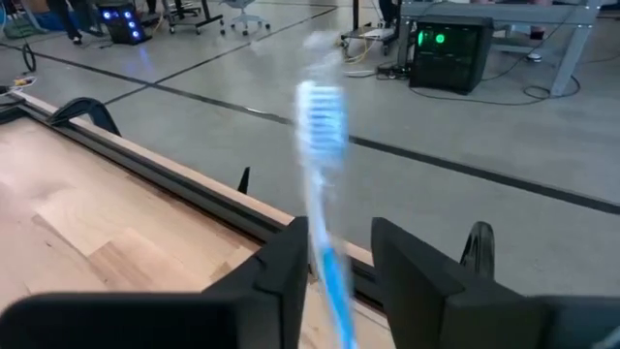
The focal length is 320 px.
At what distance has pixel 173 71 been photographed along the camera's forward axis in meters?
3.23

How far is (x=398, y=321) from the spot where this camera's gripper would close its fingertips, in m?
0.04

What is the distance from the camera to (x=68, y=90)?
301.1 centimetres

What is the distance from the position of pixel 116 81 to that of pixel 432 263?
3.71 m

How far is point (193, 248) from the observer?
28.9 cm

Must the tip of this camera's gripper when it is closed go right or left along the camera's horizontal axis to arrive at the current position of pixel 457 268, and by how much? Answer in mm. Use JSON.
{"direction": "right", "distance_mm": 22}

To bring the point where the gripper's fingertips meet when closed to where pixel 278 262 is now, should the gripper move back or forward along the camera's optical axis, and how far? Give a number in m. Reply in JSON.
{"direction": "back", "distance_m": 0.038}

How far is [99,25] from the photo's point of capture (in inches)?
166.37

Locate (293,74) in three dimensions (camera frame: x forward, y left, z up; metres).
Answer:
(2.923, 0.160, 0.939)

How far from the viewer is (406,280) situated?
0.07m

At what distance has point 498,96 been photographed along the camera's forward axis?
90.96 inches

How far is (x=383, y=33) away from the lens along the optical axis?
3185 mm

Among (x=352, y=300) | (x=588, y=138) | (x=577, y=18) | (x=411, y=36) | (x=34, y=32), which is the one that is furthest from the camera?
(x=34, y=32)

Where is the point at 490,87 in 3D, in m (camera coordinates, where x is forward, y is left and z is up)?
(2.437, -1.406, 0.682)

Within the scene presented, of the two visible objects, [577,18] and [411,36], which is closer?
[577,18]

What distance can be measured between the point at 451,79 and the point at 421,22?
482 millimetres

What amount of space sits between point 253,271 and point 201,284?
0.22 m

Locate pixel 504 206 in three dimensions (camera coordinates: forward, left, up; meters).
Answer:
(1.430, -0.887, -0.145)

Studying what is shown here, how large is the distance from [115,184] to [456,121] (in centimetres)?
212.1

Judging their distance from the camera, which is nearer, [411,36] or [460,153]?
[460,153]

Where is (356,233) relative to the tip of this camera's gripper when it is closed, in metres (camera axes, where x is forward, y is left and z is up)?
(1.267, -0.193, -0.234)

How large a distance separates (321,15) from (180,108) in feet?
9.68

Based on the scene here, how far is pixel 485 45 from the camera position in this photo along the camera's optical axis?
2.25 metres

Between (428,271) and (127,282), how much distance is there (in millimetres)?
277

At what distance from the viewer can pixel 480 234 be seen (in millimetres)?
219

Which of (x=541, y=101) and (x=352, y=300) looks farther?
(x=541, y=101)

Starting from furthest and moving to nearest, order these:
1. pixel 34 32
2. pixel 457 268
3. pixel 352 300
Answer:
pixel 34 32, pixel 352 300, pixel 457 268
